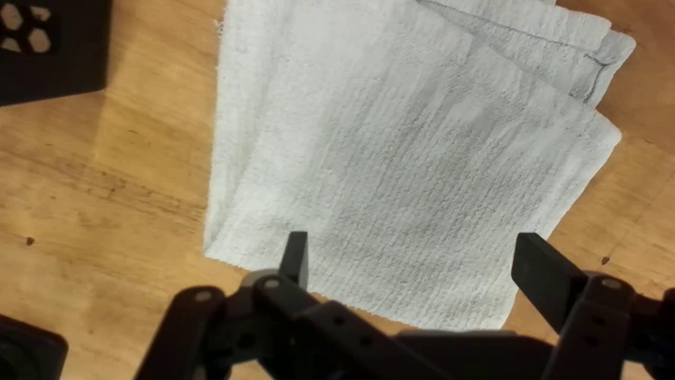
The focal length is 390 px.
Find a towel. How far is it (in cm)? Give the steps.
Location: (390, 153)
Edges: (214, 141), (596, 172)
Apparent size = √((596 - 214)² + (172 - 141)²) = 383 px
Real size ≈ 23.9 cm
Distance = focal length × real size / apparent size = 390 × 23.9 / 383 = 24.3 cm
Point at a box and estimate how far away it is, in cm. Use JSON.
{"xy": [69, 65], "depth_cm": 19.7}
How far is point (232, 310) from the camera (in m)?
0.110
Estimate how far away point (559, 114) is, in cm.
22.7
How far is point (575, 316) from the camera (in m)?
0.093
